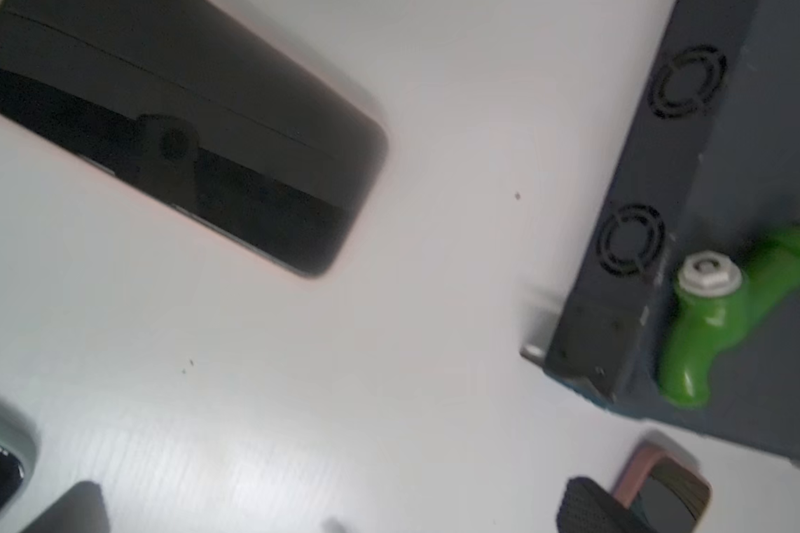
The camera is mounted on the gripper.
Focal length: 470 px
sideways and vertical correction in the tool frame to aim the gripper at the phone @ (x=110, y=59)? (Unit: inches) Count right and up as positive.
-3.1, 2.5
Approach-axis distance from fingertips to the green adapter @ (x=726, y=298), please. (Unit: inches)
4.2
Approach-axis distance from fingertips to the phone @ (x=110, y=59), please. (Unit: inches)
4.4
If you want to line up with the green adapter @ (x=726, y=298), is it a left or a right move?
right
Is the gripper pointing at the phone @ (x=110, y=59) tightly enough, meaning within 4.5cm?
No
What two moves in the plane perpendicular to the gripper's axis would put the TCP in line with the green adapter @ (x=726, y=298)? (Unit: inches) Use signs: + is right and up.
6.8, -1.1
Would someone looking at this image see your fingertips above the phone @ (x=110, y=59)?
No
